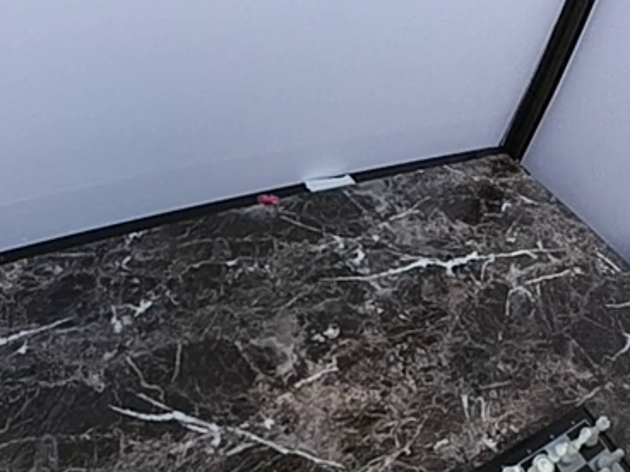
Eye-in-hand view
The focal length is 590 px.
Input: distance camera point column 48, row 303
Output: From the viewpoint of this photo, point column 48, row 303 is 437 mm away.
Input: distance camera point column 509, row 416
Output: From the viewpoint of this photo, point column 509, row 416 is 468 mm away.
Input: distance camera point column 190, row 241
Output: From the viewpoint of this photo, point column 190, row 241 is 533 mm away.
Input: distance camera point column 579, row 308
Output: From the viewpoint of this photo, point column 579, row 308 is 604 mm away.
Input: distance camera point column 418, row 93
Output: From the viewpoint of this photo, point column 418, row 93 is 696 mm away.
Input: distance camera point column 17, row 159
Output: From the viewpoint of this photo, point column 17, row 159 is 445 mm away.
